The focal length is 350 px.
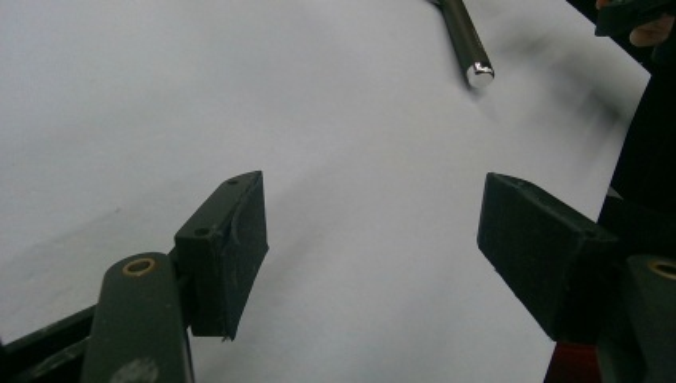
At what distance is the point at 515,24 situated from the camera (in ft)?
1.192

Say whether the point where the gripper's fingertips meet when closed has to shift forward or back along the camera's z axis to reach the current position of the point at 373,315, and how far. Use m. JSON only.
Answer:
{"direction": "forward", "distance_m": 0.044}

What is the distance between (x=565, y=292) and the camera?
0.072 metres

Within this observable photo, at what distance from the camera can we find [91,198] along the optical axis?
13.4cm

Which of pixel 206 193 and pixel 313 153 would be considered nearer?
pixel 206 193

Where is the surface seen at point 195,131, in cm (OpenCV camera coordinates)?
(-6.8, -2.9, 16.5)

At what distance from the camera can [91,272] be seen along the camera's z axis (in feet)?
0.402

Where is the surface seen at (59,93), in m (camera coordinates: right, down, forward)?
(-0.121, -0.043, 0.149)

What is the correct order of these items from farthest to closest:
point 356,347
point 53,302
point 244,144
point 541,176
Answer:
point 541,176
point 244,144
point 356,347
point 53,302

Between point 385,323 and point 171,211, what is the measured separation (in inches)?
4.11

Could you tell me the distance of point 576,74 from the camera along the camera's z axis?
36.2 centimetres

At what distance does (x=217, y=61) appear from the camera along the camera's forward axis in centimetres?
19.0

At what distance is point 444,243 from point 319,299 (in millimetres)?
80

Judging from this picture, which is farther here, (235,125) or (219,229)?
(235,125)

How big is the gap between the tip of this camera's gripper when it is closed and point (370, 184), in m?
0.079

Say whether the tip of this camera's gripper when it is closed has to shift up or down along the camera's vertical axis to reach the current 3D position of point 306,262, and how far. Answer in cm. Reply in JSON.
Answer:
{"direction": "down", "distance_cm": 3.0}

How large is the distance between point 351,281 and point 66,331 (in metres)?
0.114

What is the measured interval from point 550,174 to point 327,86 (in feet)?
0.595

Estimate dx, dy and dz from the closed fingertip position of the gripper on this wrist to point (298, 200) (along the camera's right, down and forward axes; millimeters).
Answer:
(-29, 2, 57)

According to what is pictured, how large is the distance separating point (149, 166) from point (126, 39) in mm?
77

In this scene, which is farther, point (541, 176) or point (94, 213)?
point (541, 176)

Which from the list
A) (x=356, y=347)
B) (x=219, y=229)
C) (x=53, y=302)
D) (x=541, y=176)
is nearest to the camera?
(x=219, y=229)

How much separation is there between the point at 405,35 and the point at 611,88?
0.268m

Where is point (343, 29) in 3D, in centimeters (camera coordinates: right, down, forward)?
(0.4, -11.6, 24.8)

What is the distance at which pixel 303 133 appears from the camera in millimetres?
189

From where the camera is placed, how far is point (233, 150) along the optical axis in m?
0.167

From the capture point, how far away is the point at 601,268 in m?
0.069
